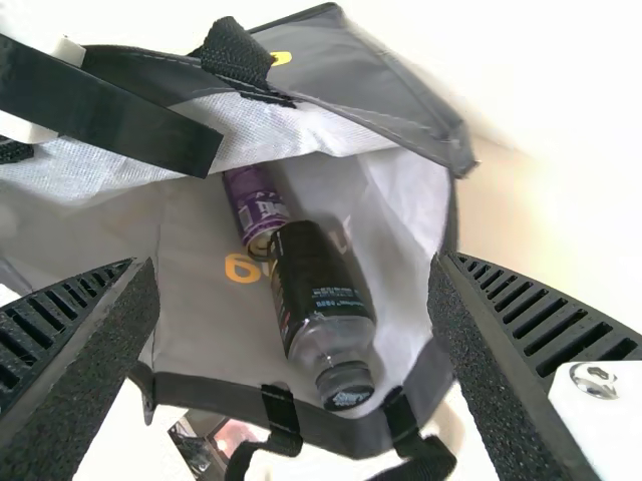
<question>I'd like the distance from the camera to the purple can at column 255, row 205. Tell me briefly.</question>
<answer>Maybe 0.405 meters.</answer>
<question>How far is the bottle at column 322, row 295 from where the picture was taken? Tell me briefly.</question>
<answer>Approximately 0.306 meters.</answer>
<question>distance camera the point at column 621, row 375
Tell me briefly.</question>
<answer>The depth is 0.061 meters.</answer>
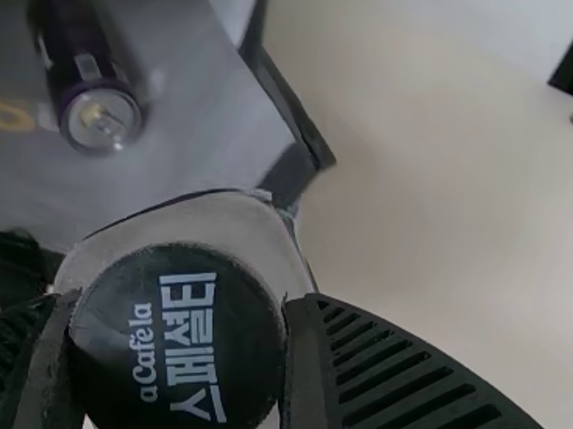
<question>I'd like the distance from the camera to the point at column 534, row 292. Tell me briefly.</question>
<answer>Maybe 0.438 meters.</answer>
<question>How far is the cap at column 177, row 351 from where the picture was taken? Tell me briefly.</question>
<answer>Approximately 0.102 meters.</answer>
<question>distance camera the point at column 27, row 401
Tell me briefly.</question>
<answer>The depth is 0.082 meters.</answer>
